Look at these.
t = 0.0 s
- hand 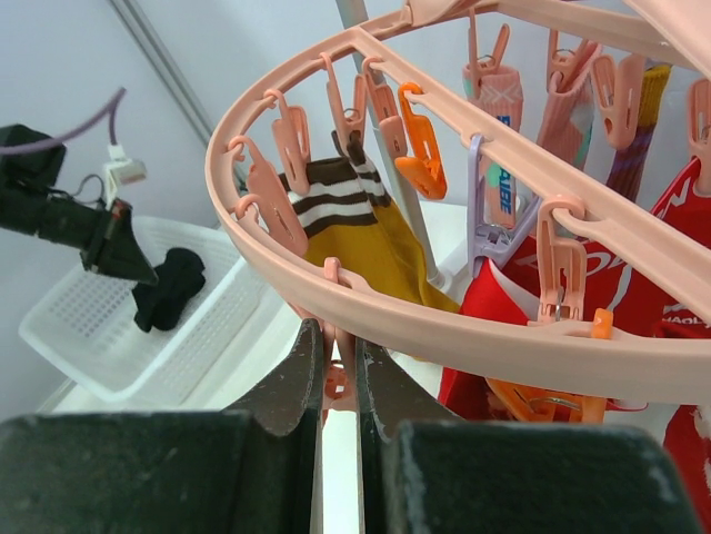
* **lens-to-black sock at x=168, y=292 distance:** 70.0cm.
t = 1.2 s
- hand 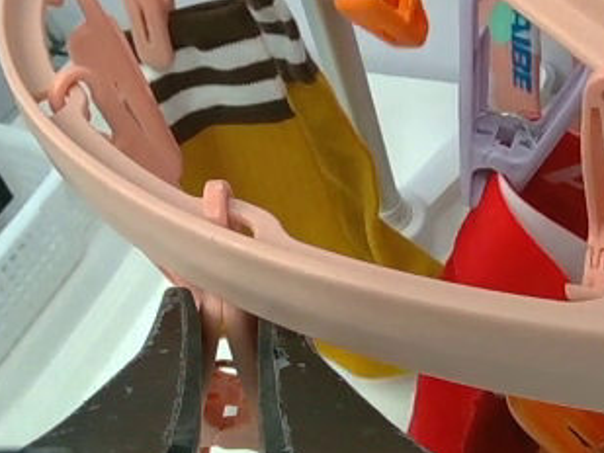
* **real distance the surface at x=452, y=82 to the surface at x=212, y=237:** 57.4cm.
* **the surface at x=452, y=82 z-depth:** 66.6cm.
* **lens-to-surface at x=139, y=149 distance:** 20.1cm.
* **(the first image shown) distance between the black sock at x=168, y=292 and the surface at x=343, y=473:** 65.8cm.
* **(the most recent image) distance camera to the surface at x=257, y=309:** 12.7cm.
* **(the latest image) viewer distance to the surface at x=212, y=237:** 12.4cm.
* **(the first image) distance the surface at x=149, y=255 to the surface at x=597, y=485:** 85.8cm.
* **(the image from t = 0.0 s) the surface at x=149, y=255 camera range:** 79.3cm.
